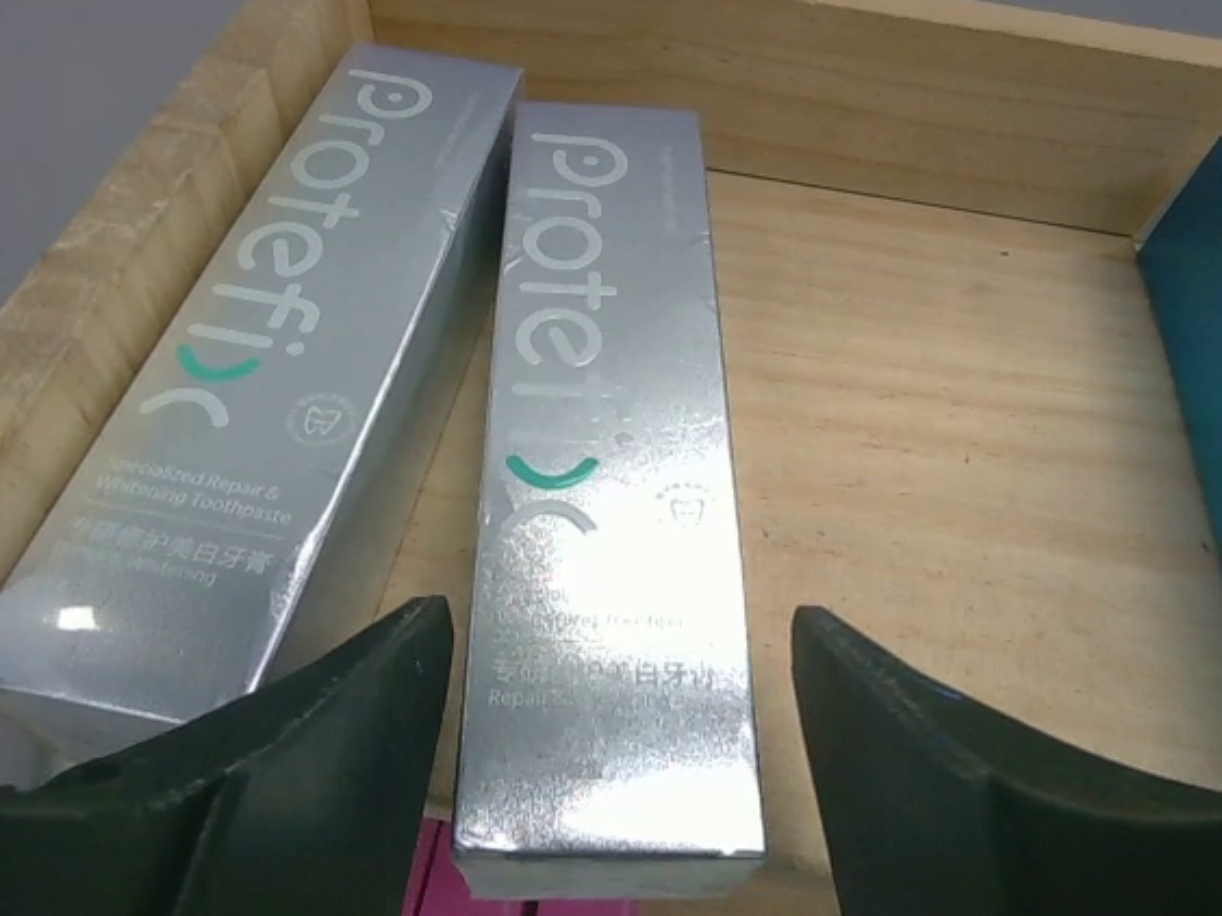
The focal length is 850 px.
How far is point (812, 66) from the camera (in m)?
0.217
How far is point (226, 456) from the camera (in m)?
0.139
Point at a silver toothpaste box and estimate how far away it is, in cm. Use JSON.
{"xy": [220, 537], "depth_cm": 13.2}
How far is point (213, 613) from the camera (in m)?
0.125
